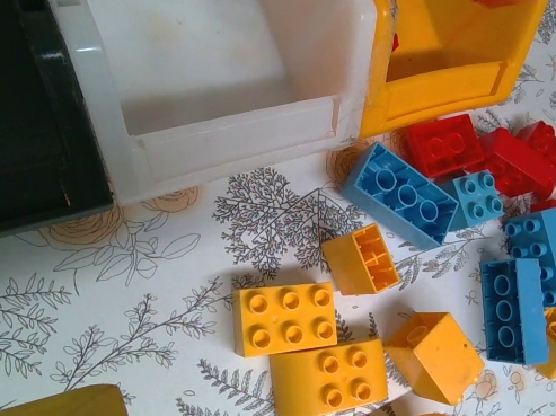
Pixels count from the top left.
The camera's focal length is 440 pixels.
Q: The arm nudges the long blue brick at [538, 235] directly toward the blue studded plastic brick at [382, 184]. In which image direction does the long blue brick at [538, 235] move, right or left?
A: left
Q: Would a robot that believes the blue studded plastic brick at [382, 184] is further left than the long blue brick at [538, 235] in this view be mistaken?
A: no
